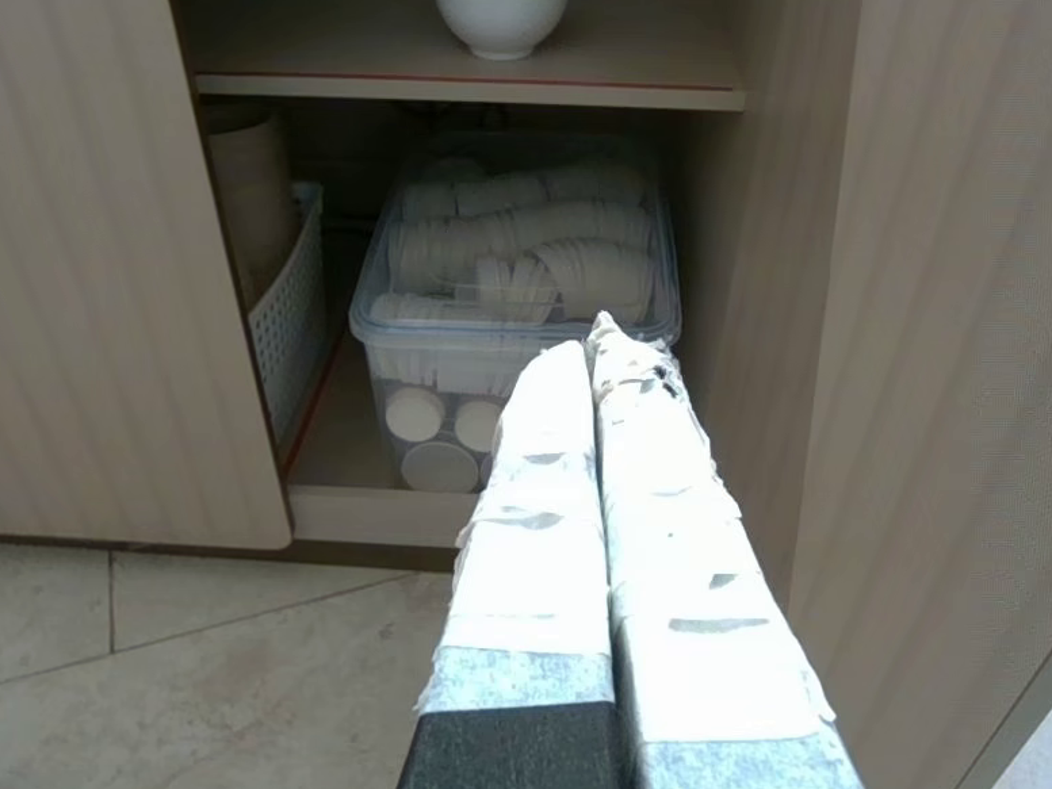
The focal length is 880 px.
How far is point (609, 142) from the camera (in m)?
1.110
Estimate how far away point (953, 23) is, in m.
0.365
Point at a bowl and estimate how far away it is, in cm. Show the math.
Pixel: (507, 10)
Edge pixels: (439, 7), (565, 7)
Apparent size = 565 - 439 = 126 px
Real size ≈ 10.3 cm
Depth = focal length × real size / apparent size = 880 × 10.3 / 126 = 71.9 cm
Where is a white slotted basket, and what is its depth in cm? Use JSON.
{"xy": [290, 330], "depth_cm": 96.4}
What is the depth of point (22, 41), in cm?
58.8
